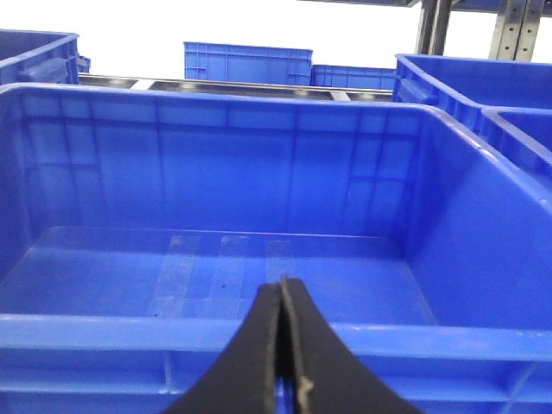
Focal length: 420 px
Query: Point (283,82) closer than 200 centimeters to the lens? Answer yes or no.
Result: Yes.
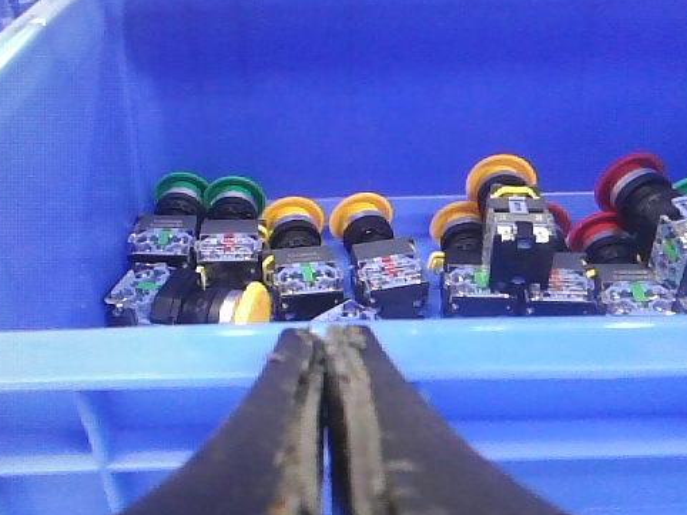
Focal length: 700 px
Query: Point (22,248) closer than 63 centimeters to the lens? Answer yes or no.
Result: Yes.
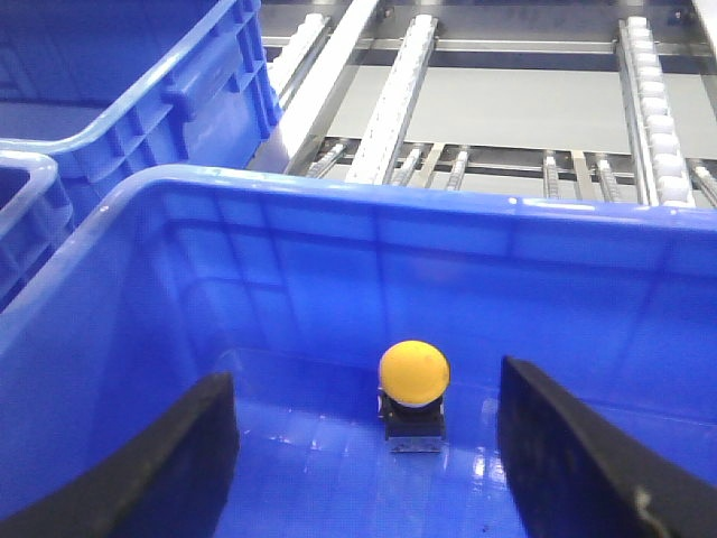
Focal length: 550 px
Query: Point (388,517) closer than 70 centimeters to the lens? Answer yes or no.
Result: Yes.
